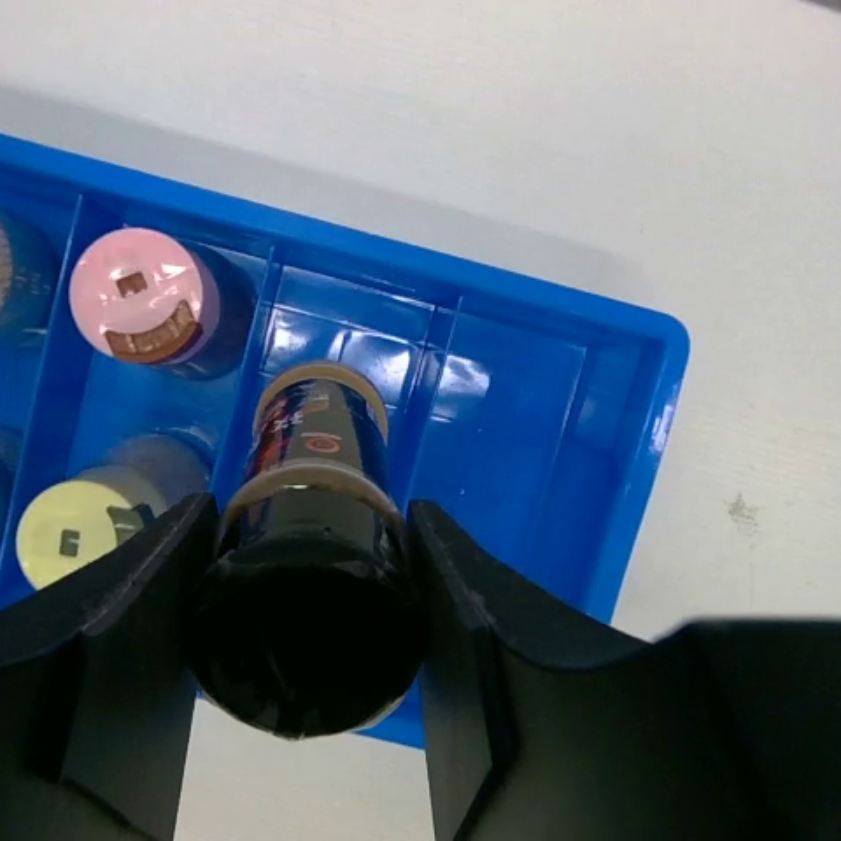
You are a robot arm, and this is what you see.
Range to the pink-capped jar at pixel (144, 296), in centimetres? 23.7 cm.
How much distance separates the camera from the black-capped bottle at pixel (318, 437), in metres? 0.149 m.
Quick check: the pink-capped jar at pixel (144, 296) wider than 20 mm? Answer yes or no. Yes.
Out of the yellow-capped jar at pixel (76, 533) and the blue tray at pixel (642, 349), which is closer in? The yellow-capped jar.
